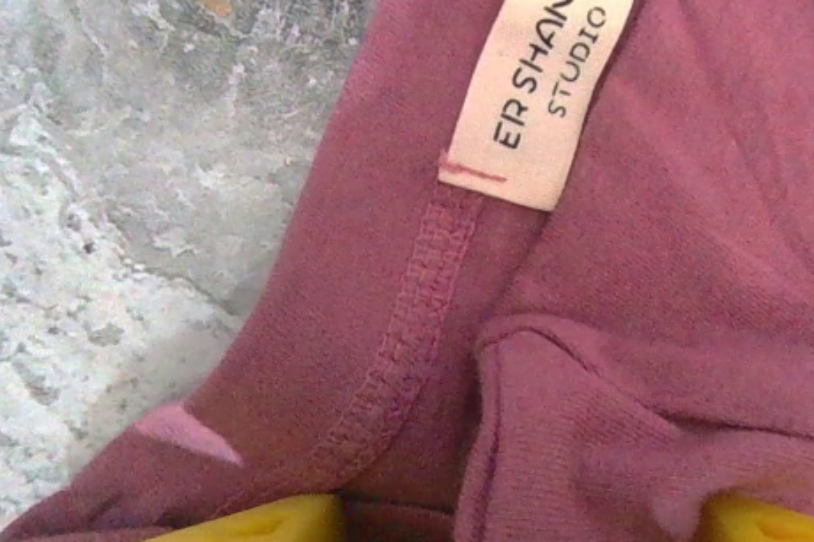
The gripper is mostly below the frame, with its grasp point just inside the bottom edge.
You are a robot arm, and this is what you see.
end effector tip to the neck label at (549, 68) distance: 62 mm
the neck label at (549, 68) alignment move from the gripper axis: 4 mm right, 56 mm up
